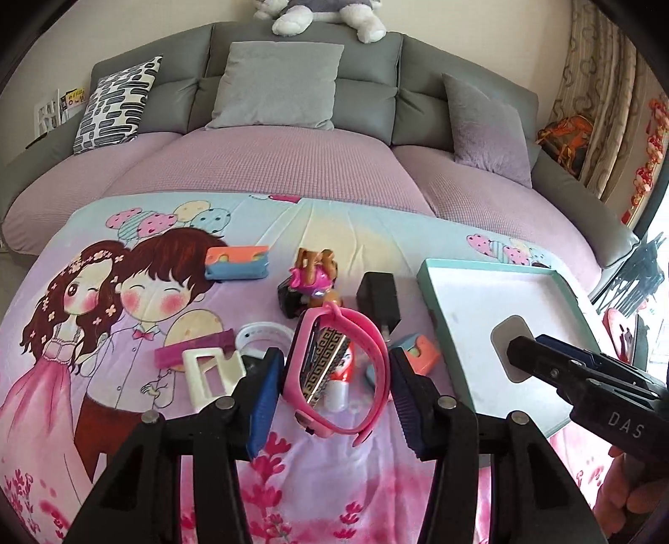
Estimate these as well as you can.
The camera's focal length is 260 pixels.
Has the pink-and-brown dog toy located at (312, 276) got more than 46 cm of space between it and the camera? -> No
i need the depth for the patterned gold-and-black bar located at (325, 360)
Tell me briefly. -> Maybe 18.8 cm.
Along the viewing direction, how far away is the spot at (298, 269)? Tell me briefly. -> I'd say 20.2 cm.
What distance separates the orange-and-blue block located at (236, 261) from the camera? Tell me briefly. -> About 25.5 cm.
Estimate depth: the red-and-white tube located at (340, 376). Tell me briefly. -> About 19.4 cm from the camera.
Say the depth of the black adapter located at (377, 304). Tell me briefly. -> About 22.2 cm.
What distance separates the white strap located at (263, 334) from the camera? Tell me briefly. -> 22.0 cm.
